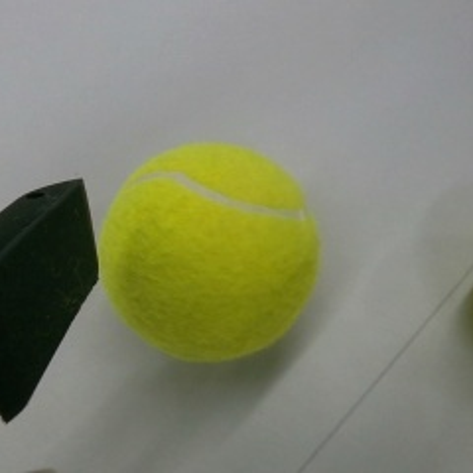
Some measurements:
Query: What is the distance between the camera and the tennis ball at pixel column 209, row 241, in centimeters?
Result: 10.5 cm
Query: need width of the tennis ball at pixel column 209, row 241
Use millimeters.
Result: 58 mm
